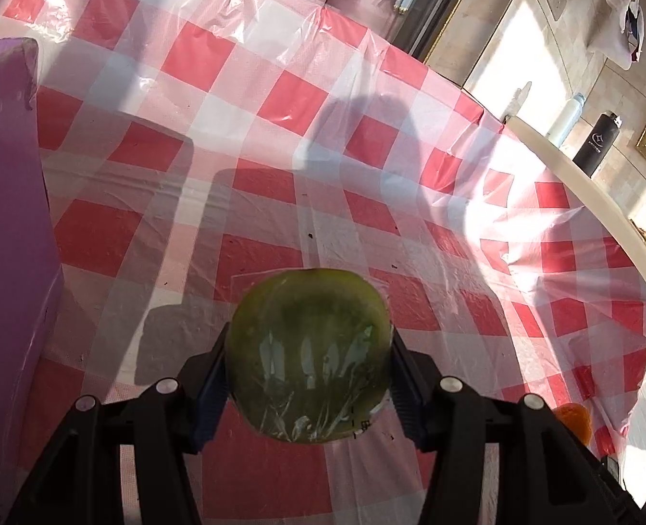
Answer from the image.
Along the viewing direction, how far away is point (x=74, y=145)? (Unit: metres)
0.172 m
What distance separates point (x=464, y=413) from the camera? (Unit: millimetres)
62 mm
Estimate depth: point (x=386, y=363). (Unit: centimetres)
9.2 cm
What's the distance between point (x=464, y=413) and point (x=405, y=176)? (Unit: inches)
13.4 in
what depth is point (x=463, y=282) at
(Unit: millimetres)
289 mm
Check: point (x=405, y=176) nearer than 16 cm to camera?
no
